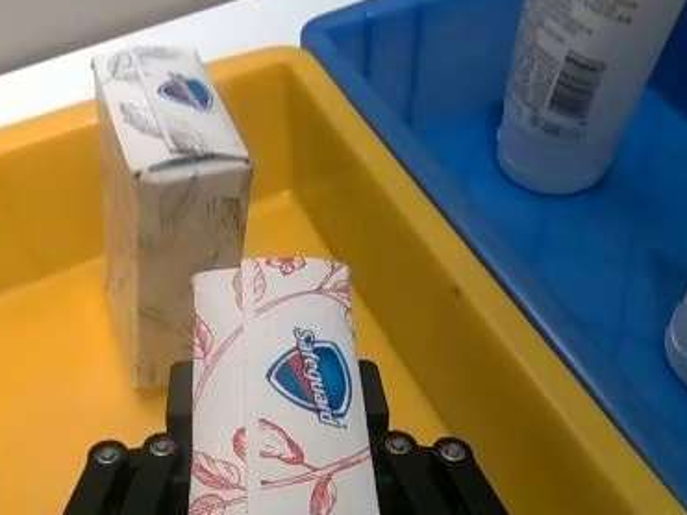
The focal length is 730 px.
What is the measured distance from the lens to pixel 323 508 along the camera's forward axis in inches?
5.00

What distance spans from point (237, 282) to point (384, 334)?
123 millimetres

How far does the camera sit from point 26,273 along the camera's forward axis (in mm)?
283

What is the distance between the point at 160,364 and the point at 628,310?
0.175 m

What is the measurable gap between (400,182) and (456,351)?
0.056 m

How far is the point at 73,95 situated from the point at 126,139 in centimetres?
21.2

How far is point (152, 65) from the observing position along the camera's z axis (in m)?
0.217

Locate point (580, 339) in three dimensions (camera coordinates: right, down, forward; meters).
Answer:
(0.061, 0.022, 0.197)

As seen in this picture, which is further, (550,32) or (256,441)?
(550,32)

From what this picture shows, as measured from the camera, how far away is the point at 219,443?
13.6 cm

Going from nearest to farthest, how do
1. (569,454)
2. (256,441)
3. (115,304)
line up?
(256,441)
(569,454)
(115,304)

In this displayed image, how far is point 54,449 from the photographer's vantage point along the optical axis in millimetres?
241

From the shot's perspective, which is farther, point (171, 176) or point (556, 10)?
point (556, 10)

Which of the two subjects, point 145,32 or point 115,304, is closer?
point 115,304

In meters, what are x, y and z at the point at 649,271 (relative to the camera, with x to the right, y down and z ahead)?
(0.118, 0.006, 0.300)

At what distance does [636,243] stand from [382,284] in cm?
11.5

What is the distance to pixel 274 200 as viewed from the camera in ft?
1.054

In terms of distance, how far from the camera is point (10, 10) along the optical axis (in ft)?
1.230

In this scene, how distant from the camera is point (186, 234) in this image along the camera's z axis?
8.02 inches

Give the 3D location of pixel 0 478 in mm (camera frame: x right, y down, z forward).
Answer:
(-117, 76, 233)

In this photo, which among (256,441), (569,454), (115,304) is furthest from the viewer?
(115,304)

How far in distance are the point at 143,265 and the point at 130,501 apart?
0.089 meters

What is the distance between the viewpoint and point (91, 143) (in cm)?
26.1
